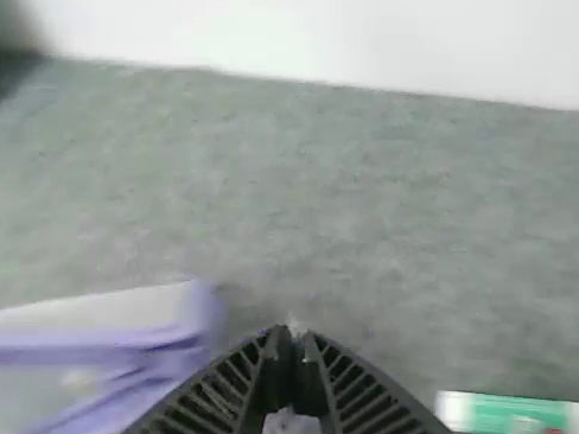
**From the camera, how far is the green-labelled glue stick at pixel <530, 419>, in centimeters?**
About 24.8 cm

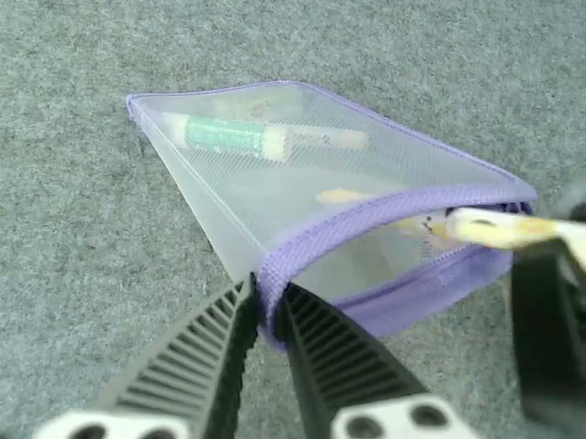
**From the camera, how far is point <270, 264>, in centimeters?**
About 12.5 cm

